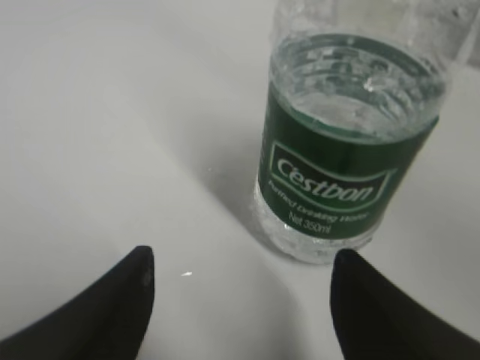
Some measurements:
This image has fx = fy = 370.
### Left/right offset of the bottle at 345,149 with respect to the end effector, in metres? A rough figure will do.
0.03 metres right, more or less.

